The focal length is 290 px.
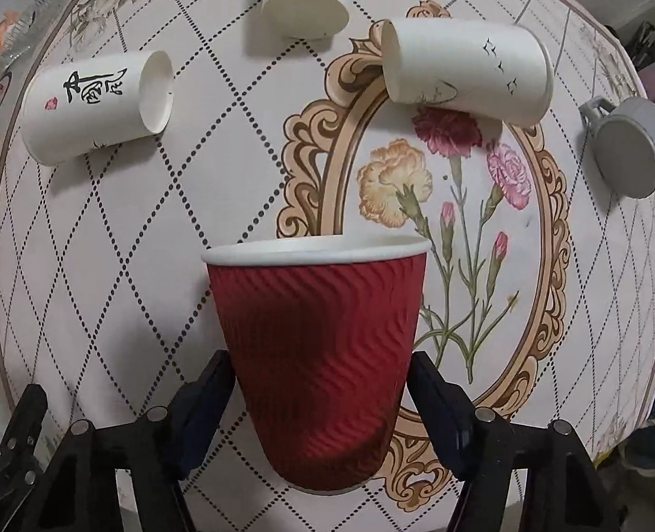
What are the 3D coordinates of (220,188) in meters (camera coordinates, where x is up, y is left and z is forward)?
(0.044, 0.059, 0.150)

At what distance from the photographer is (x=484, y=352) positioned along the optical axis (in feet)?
0.529

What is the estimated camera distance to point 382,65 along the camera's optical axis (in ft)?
0.506

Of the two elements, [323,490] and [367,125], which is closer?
[323,490]

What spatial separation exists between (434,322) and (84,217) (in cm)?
23.6

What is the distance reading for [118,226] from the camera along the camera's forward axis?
0.146 meters

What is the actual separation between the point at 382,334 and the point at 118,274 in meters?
0.160

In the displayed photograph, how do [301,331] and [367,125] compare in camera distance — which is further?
[367,125]

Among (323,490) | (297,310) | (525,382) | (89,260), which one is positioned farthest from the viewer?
(525,382)

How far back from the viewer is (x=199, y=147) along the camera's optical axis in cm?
14.8

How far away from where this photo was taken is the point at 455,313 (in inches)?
6.27

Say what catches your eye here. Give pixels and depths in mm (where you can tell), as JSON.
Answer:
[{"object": "red ribbed paper cup", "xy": [317, 360], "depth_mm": 78}, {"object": "grey mug", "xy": [628, 147]}]

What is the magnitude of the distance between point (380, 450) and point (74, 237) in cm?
22.2

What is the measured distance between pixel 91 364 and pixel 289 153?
194 mm

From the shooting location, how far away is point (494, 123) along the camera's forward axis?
0.159 m

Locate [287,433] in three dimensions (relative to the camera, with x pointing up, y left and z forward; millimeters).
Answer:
(-58, 14, 88)

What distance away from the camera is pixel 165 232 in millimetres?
148

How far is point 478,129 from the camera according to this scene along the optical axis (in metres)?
0.158
